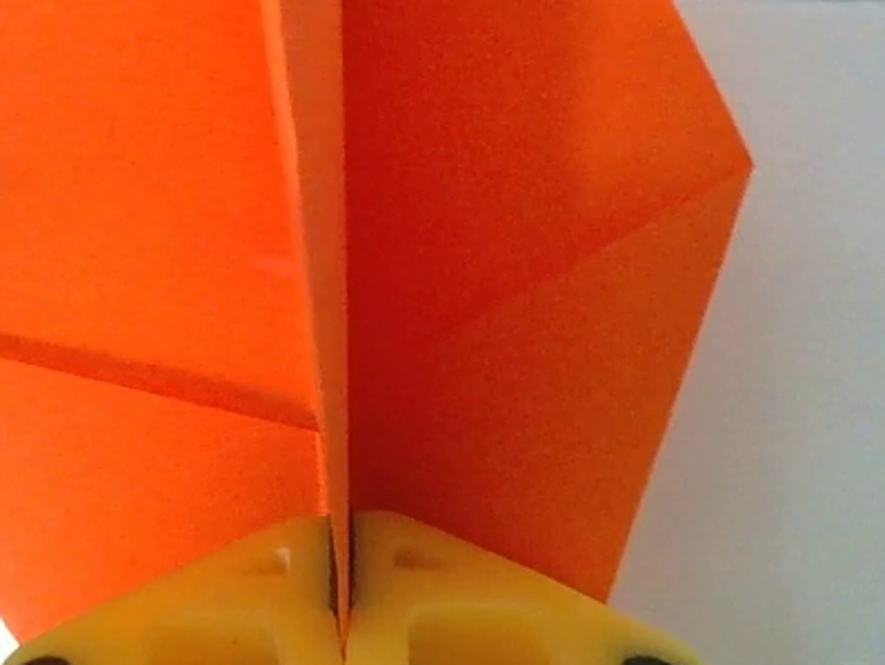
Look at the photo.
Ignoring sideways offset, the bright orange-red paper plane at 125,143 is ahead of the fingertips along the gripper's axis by 4 centimeters.
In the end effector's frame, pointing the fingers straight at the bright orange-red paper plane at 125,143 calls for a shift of 3 centimeters left and 3 centimeters up.
